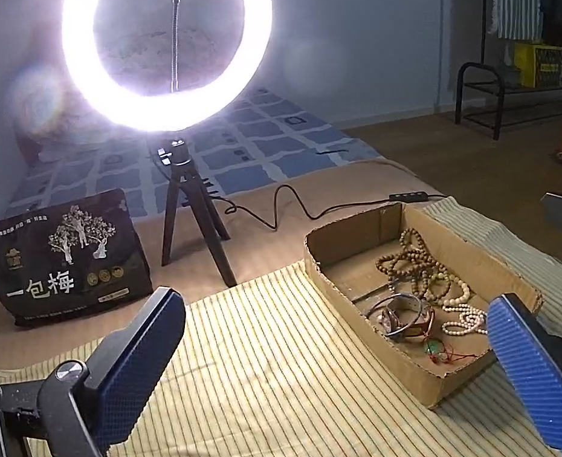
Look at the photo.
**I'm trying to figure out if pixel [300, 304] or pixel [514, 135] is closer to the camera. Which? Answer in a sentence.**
Out of pixel [300, 304] and pixel [514, 135], closest to the camera is pixel [300, 304].

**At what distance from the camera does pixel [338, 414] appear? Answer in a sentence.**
The depth of pixel [338, 414] is 1.1 ft.

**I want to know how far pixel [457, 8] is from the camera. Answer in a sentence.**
Pixel [457, 8] is at a depth of 5.9 ft.

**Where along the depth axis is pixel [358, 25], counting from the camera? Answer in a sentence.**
From where the picture was taken, pixel [358, 25] is about 5.6 ft away.

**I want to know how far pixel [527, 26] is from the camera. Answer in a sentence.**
From the look of it, pixel [527, 26] is 5.1 ft from the camera.

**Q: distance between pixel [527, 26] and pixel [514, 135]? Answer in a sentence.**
The distance separating pixel [527, 26] and pixel [514, 135] is roughly 2.2 ft.

